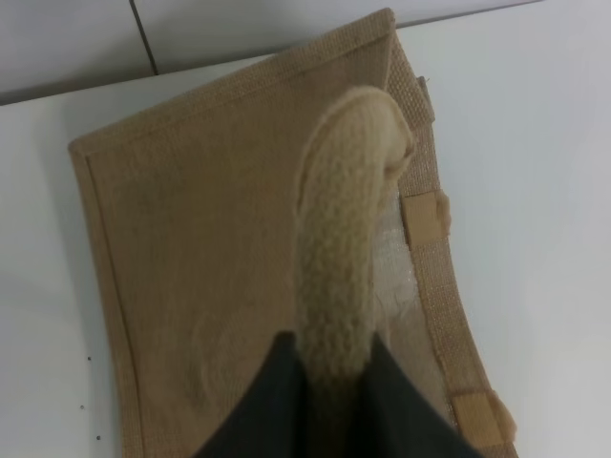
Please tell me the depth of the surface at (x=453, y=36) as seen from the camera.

Close to 42.6 cm.

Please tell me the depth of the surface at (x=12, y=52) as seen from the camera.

Close to 43.2 cm.

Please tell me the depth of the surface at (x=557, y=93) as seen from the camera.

Close to 42.6 cm.

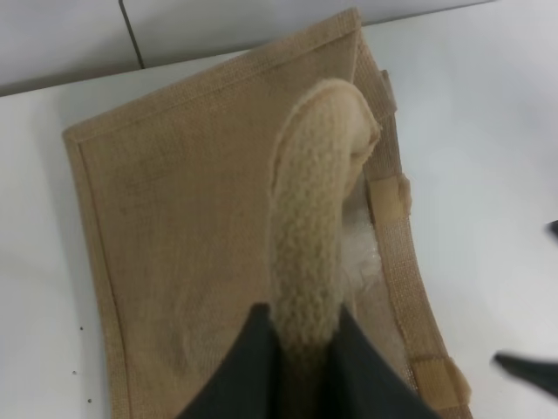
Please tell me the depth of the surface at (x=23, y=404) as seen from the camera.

Close to 40.2 cm.

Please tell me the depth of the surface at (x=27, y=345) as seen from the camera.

Close to 40.8 cm.

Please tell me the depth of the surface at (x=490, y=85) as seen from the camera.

Close to 42.5 cm.

